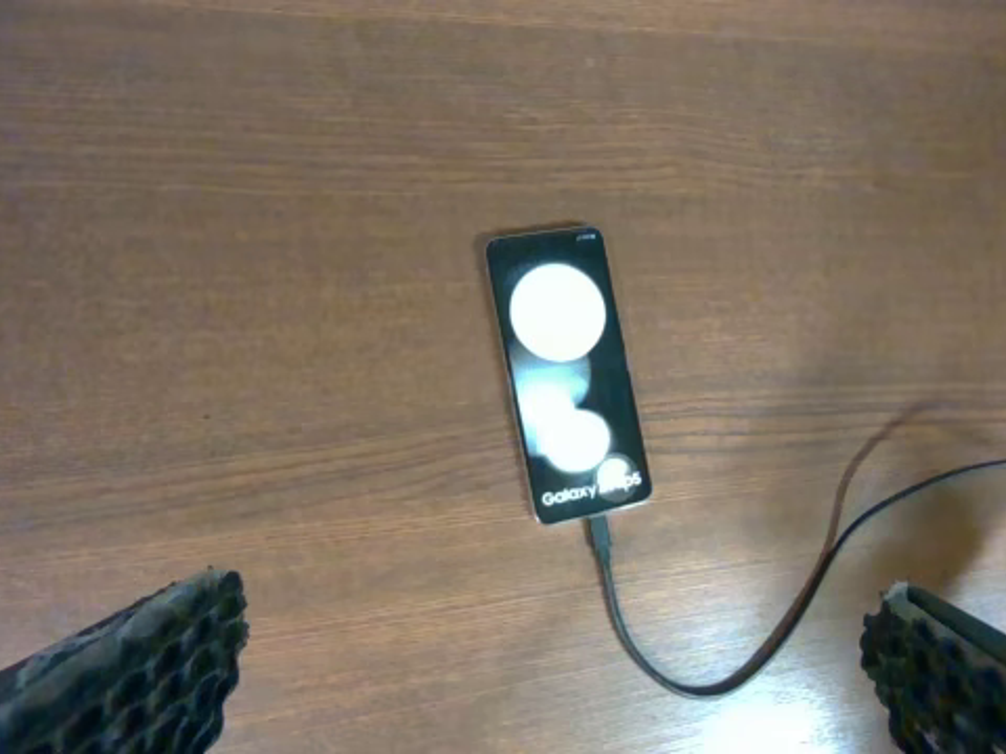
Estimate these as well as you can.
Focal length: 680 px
The physical width of the phone comes out to 7 centimeters.
In real life, the phone is about 17 centimeters long.
The camera depth at the phone is 40 centimeters.
